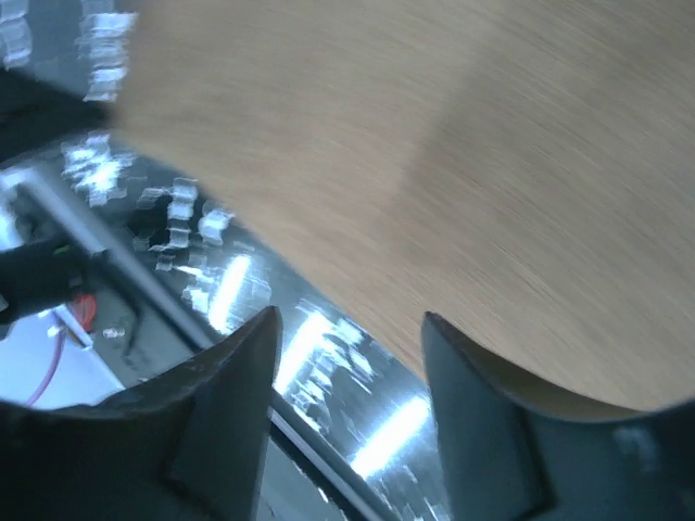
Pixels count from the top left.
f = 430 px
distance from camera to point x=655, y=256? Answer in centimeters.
17.1cm, roughly.

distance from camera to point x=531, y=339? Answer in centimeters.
20.6cm, roughly.

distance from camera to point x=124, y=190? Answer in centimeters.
34.0cm, roughly.

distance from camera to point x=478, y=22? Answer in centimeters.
17.9cm, roughly.

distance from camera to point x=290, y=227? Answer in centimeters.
26.3cm, roughly.

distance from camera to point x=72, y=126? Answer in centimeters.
24.2cm, roughly.

